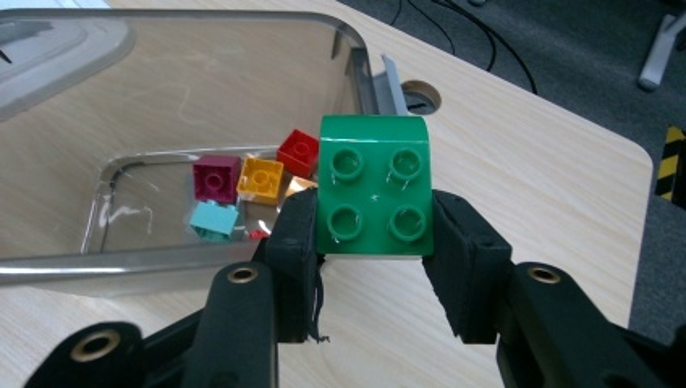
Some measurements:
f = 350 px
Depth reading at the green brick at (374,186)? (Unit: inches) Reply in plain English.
I'd say 3.8 inches.

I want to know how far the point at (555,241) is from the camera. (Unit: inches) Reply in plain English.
Roughly 12.5 inches.

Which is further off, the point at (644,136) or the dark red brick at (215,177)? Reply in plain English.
It's the point at (644,136).

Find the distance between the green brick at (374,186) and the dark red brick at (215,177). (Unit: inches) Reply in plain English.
Best guess: 8.9 inches.

